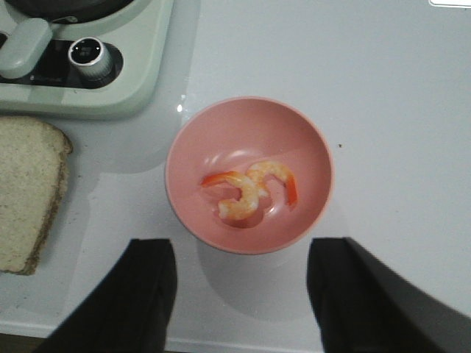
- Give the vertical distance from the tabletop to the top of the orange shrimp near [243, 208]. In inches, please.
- 0.9 inches
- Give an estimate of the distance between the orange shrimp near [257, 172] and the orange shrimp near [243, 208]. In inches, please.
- 1.6 inches
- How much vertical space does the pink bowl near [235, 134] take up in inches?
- 2.2 inches
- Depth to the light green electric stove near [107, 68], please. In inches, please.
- 12.9 inches
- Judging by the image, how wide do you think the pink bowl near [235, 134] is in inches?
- 5.3 inches
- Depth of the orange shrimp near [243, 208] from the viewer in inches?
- 12.5 inches
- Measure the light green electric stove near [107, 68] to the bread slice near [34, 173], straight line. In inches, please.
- 4.6 inches
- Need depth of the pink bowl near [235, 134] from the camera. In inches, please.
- 13.4 inches
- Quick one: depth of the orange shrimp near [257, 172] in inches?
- 13.3 inches
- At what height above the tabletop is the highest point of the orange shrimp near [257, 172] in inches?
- 0.6 inches
